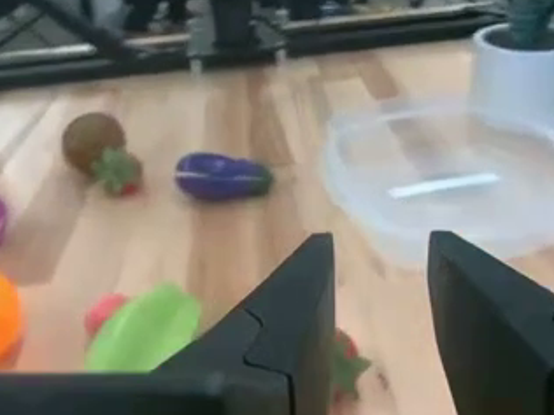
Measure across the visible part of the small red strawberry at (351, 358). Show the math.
Actual span ~ 2.5 cm
Edges: (351, 338), (351, 394)
Span in pixels = 394 - 338 = 56 px
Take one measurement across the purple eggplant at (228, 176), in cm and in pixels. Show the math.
Actual span ~ 7.2 cm
Edges: (176, 176), (272, 176)
Span in pixels = 272 - 176 = 96 px
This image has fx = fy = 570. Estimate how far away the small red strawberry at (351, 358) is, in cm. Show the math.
Depth = focal length * actual span / span in pixels = 570 * 2.5 / 56 = 25.4 cm
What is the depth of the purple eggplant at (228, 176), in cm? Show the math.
Depth = focal length * actual span / span in pixels = 570 * 7.2 / 96 = 42.8 cm
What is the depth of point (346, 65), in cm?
70.0
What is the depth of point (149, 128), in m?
0.565
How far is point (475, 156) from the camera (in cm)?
46.1
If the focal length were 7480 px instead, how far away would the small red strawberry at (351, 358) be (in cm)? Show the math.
Depth = focal length * actual span / span in pixels = 7480 * 2.5 / 56 = 333.9 cm
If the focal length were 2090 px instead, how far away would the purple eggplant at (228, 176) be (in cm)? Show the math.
Depth = focal length * actual span / span in pixels = 2090 * 7.2 / 96 = 156.8 cm
